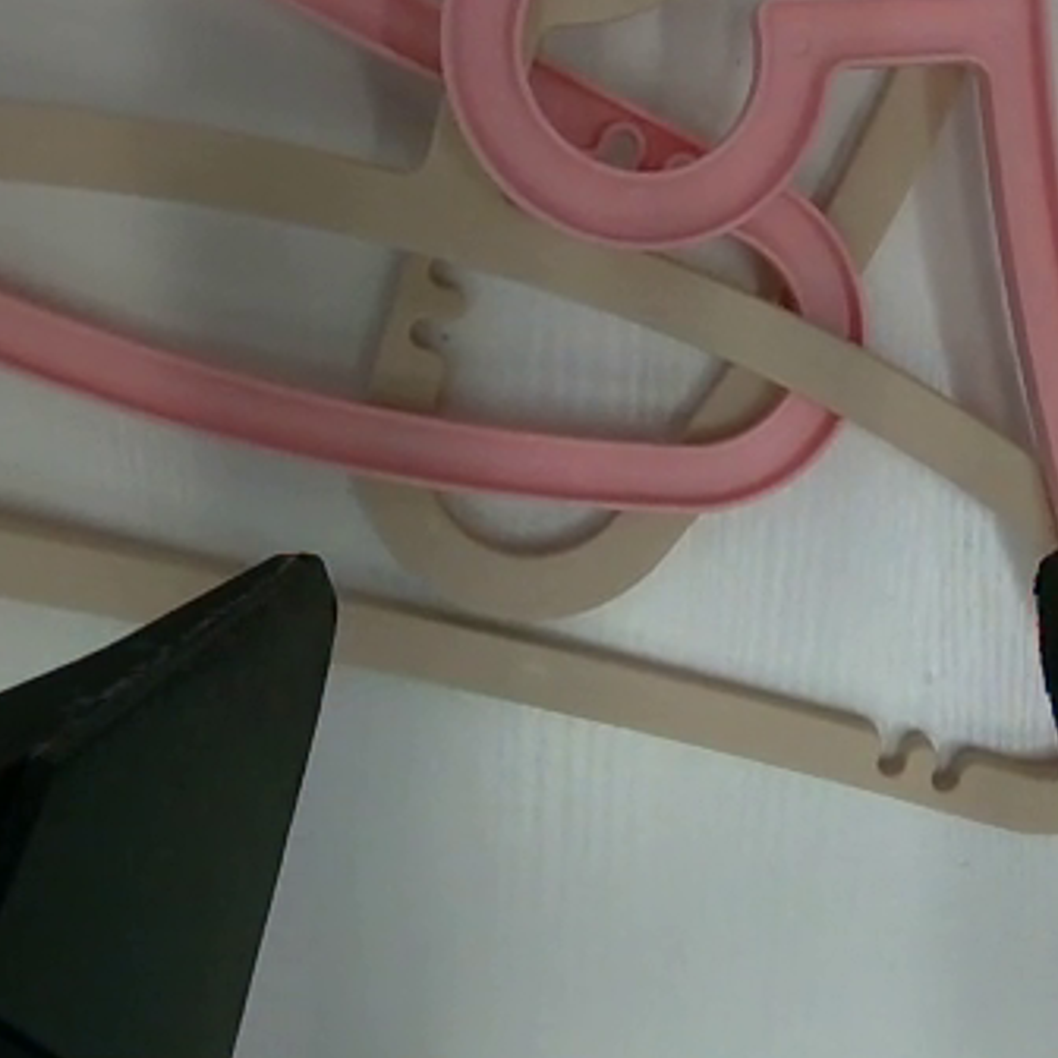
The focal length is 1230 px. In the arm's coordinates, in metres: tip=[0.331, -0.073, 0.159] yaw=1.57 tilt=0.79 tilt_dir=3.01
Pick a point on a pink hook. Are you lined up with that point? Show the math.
Pink hook: at (628, 206)
Going straight down, the gripper lands at: (603, 461)
Gap right in the image: about 0.003 m
Gap up in the image: about 0.054 m
Image right, in the arm's axes = (cos(yaw), sin(yaw)) = (cos(1.57), sin(1.57)) = (0.001, 1.000)
Image up, in the arm's axes = (-sin(yaw), cos(yaw)) = (-1.000, 0.001)
Move = gap right * image right + gap up * image up = 0.003 * (0.001, 1.000) + 0.054 * (-1.000, 0.001) = (-0.054, 0.003) m
Goal = tip + move = (0.331, -0.073) + (-0.054, 0.003) = (0.277, -0.070) m
Distance to move = sqrt((-0.054)^2 + 0.003^2) = 0.054 m
Lined up (within 0.02 m)? 0.054 >= 0.02, so no
